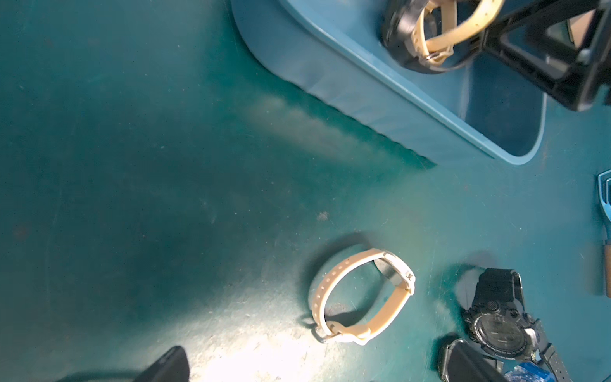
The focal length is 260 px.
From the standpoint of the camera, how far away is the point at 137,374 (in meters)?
0.128

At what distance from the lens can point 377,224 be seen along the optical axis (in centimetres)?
19.8

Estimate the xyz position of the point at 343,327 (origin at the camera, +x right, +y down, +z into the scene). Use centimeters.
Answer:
(2.6, 8.6, 17.1)

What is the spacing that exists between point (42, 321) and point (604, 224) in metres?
0.675

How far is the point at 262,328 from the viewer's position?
155 millimetres

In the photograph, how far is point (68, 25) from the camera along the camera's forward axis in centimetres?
12.7

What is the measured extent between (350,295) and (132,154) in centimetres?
15.4

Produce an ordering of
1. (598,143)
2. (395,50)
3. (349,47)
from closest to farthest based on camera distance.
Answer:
(349,47) → (395,50) → (598,143)

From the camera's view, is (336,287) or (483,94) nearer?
(336,287)

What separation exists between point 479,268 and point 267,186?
230 millimetres

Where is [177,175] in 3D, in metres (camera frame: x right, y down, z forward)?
(-0.067, -0.008, 0.141)

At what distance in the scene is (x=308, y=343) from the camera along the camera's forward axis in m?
0.167

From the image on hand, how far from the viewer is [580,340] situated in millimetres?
346

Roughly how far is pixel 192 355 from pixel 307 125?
0.142m

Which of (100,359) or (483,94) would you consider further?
(483,94)

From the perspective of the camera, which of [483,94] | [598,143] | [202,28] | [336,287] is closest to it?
[202,28]

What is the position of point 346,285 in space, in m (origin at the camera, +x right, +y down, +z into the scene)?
(0.029, 0.063, 0.182)

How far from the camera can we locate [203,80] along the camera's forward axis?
15.0cm

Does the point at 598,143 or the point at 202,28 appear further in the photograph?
the point at 598,143

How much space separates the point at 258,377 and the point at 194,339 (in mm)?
44

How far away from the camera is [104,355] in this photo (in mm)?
123

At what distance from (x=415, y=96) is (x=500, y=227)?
227 mm

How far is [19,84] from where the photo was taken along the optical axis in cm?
11.8
